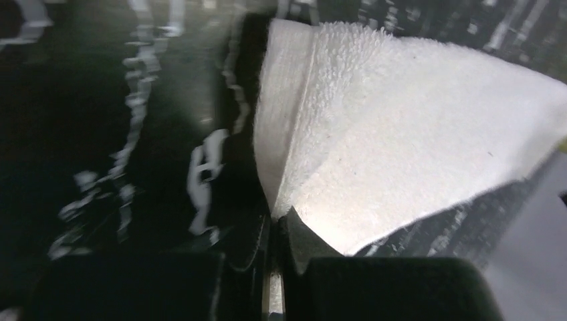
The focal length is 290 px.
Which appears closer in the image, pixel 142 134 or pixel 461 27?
pixel 142 134

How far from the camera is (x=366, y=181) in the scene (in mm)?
199

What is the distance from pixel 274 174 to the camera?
13.6 centimetres

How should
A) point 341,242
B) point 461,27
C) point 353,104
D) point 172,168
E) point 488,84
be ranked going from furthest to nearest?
point 488,84
point 341,242
point 461,27
point 353,104
point 172,168

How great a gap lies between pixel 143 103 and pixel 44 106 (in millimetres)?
25

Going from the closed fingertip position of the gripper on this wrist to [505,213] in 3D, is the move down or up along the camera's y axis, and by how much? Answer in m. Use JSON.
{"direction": "down", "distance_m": 0.096}

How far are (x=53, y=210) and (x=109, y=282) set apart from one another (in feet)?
0.258

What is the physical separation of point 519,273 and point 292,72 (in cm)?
99.8

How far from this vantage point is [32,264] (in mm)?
95

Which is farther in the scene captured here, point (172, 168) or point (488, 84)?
point (488, 84)

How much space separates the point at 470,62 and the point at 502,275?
2.916 ft

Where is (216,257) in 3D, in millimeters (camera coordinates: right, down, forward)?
(-8, 13, 39)

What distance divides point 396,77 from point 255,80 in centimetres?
9.1

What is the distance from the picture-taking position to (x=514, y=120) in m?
0.324

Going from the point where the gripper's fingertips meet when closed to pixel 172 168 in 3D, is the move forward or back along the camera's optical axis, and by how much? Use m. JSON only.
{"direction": "back", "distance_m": 0.041}

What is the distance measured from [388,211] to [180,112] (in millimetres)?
203

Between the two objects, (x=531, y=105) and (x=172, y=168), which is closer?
(x=172, y=168)

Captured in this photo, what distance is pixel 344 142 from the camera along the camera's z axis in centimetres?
16.3

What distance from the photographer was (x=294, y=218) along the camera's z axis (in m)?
0.109

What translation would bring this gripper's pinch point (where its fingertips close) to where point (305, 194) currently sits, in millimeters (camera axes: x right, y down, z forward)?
(18, -1, 15)

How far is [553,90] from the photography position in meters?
0.341

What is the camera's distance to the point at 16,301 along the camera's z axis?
98 millimetres

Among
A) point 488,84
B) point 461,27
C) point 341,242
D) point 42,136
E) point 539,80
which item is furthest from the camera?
point 539,80

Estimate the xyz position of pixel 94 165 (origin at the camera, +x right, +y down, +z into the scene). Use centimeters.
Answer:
(-5.9, 0.1, 9.2)

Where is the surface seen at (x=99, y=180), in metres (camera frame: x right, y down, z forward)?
(-0.059, 0.006, 0.095)

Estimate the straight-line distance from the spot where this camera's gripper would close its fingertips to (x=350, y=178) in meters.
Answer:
0.061

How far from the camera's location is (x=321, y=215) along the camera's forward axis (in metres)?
0.186
